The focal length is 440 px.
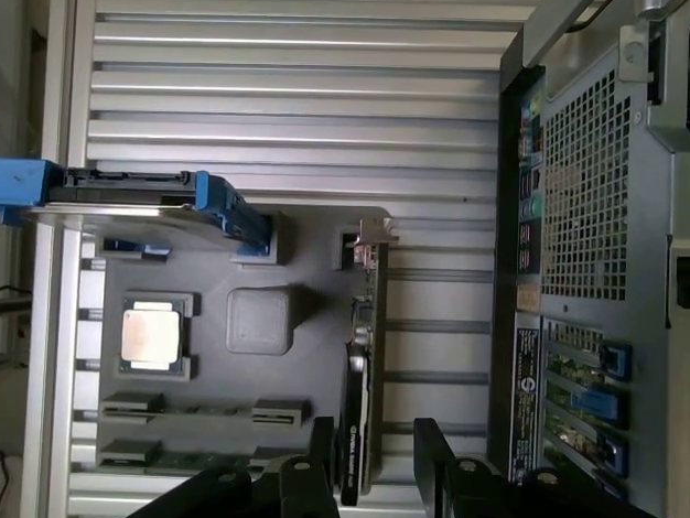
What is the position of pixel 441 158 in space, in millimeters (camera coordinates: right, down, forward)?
(76, -79, 343)

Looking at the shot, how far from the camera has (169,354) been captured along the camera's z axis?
31.4 cm

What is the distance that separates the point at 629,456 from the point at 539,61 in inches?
9.07

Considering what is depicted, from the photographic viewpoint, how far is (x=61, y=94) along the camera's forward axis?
34.6cm

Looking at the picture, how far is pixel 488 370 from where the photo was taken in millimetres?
334

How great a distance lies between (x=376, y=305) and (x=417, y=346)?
95 millimetres

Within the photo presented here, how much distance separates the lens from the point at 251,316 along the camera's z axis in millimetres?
191

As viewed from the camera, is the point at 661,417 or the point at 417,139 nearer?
the point at 661,417

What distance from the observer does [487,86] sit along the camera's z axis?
1.133ft

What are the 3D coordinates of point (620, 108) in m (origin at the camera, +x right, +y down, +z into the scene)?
(0.130, -0.071, 0.205)

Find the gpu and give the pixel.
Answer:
(360, 380)

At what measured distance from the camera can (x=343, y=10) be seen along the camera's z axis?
1.143 feet

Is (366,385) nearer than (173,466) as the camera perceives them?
Yes

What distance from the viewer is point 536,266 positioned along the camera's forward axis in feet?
0.945

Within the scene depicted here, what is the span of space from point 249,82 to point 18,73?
1.085m

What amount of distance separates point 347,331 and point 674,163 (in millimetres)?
225

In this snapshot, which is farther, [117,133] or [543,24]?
[117,133]

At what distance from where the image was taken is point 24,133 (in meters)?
1.094
